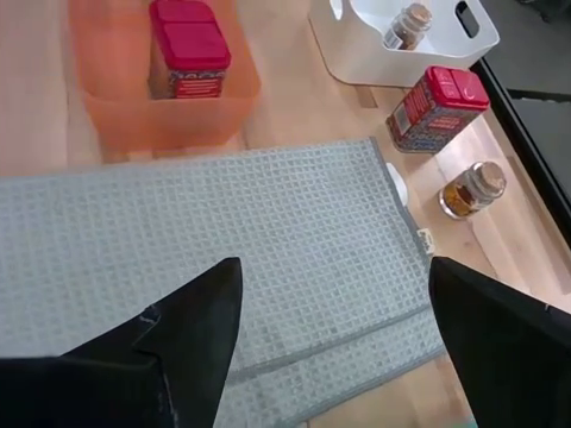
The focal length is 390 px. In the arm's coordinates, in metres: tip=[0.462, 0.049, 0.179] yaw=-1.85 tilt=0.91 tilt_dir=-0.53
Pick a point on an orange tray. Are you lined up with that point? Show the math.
Orange tray: pixel (139, 123)
Spot straight below the gripper: (241, 365)
Offset right in the image ≈ -0.094 m
Offset up in the image ≈ 0.155 m
Image right, in the arm's axes = (cos(yaw), sin(yaw)) = (cos(-1.85), sin(-1.85)) = (-0.276, -0.961)
Image up, in the arm's axes = (-sin(yaw), cos(yaw)) = (0.961, -0.276)
Move = offset right × image right + offset up × image up = -0.094 × (-0.276, -0.961) + 0.155 × (0.961, -0.276) = (0.175, 0.048) m
New position = tip + move = (0.462, 0.049) + (0.175, 0.048) = (0.637, 0.097) m
Length of the move = √(0.175² + 0.048²) = 0.181 m
Lined up (within 0.02 m)? 0.181 ≥ 0.02, so no
